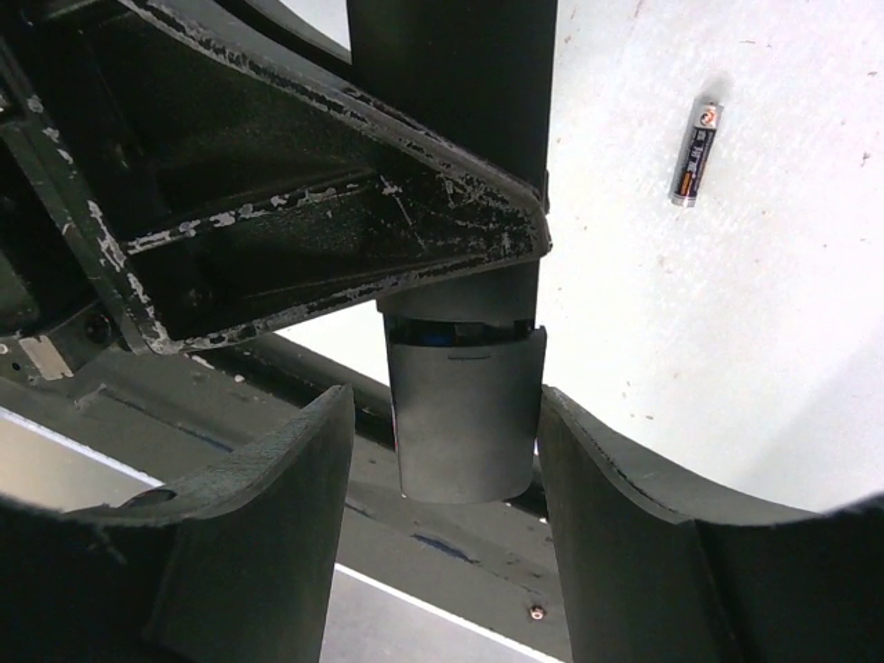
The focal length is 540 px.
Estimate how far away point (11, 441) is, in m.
0.403
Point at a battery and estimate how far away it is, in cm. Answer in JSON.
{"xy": [707, 113], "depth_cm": 21.8}
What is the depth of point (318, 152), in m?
0.102
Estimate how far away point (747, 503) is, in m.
0.070
